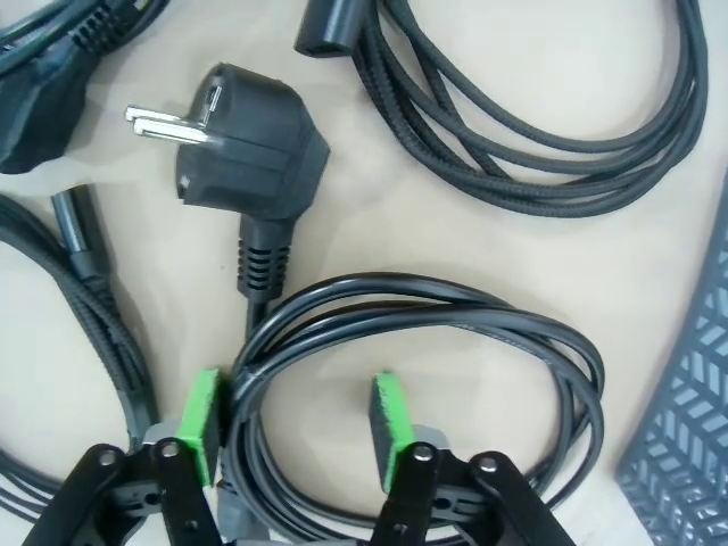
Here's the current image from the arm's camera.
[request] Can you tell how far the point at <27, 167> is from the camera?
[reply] Around 9.2 cm.
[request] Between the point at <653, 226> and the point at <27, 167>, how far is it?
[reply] Around 23.0 cm.
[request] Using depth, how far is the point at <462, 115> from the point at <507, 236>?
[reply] Around 4.5 cm.
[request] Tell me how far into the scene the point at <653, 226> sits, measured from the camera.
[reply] Around 14.4 cm.
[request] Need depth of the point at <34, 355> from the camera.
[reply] Around 13.5 cm.
